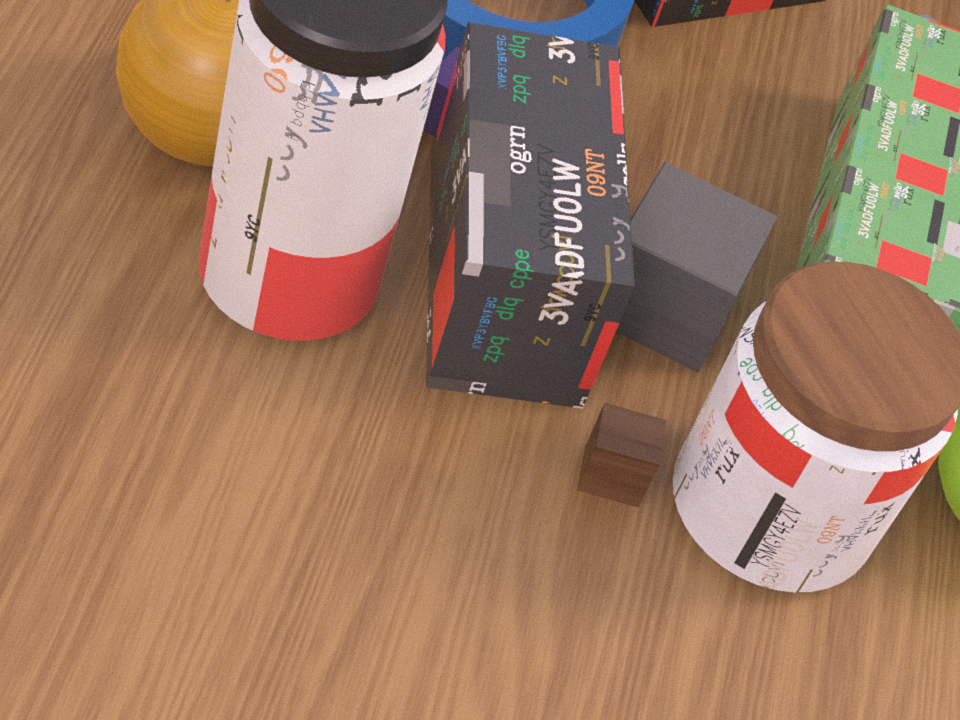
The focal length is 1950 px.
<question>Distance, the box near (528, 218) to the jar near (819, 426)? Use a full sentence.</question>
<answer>The direct distance between the box near (528, 218) and the jar near (819, 426) works out to 13.0 cm.</answer>
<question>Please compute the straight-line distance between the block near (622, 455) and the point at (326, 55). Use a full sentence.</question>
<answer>The Euclidean distance from the block near (622, 455) to the point at (326, 55) measures 18.0 cm.</answer>
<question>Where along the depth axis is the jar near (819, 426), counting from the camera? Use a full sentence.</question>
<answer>The jar near (819, 426) lies at roughly 63.1 cm from the camera.</answer>
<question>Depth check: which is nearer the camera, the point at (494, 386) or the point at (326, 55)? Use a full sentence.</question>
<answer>Between the point at (494, 386) and the point at (326, 55), the one more in the foreground is the point at (326, 55).</answer>
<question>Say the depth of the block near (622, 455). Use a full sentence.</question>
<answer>The depth of the block near (622, 455) is 69.0 cm.</answer>
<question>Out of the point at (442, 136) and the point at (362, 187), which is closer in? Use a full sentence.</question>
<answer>Between the point at (442, 136) and the point at (362, 187), the one that comes first in depth is the point at (362, 187).</answer>
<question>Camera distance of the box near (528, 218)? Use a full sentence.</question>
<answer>The camera sees the box near (528, 218) at a depth of 68.7 cm.</answer>
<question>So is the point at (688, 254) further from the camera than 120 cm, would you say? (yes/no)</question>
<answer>No.</answer>
